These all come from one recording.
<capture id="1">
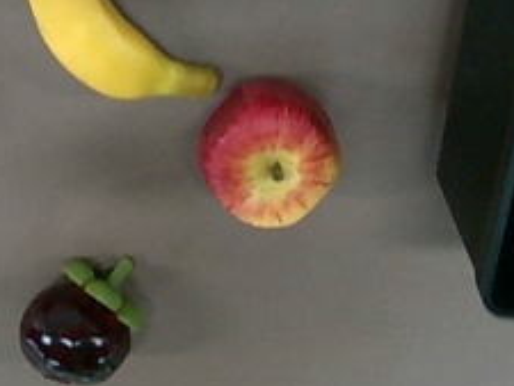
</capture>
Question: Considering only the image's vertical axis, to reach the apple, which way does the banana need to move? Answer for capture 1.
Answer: down

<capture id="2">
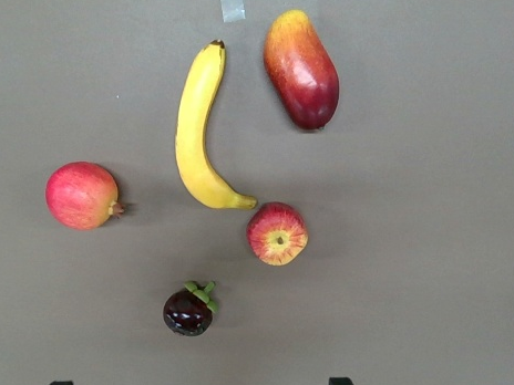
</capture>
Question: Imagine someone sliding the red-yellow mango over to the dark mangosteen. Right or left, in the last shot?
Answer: left

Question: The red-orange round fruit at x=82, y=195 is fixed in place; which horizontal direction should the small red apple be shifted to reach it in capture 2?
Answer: left

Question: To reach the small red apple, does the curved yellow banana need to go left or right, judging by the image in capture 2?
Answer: right

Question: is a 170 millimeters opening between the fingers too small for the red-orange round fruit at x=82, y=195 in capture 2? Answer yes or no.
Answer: no

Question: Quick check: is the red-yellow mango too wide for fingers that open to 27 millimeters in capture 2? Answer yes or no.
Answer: yes

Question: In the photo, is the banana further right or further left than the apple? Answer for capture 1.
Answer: left

